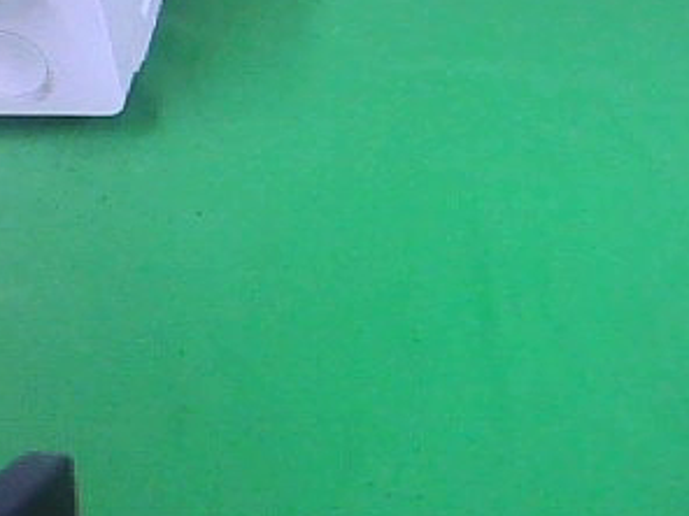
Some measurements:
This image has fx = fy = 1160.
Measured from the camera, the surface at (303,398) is 0.436 m away.
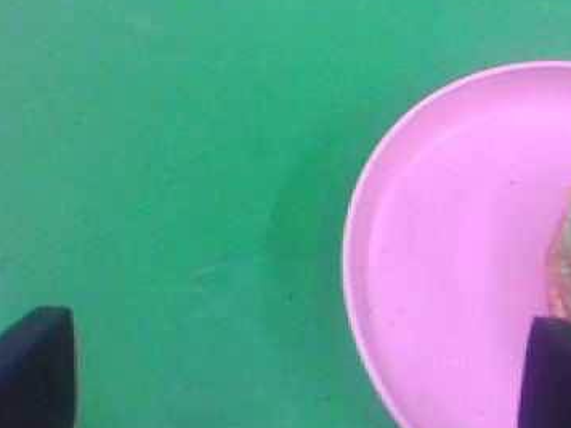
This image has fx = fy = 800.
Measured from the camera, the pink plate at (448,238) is 0.380 m away.
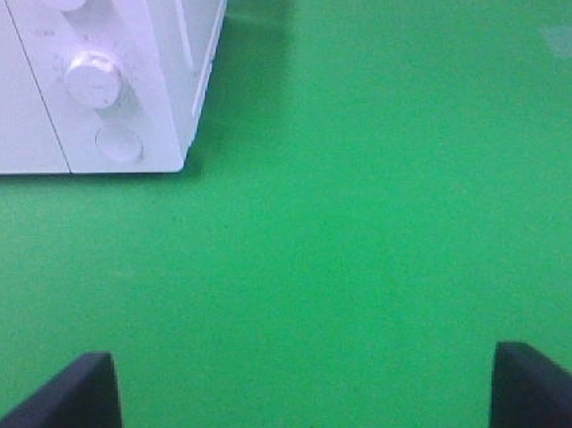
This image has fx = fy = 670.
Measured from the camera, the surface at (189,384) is 0.427 m away.
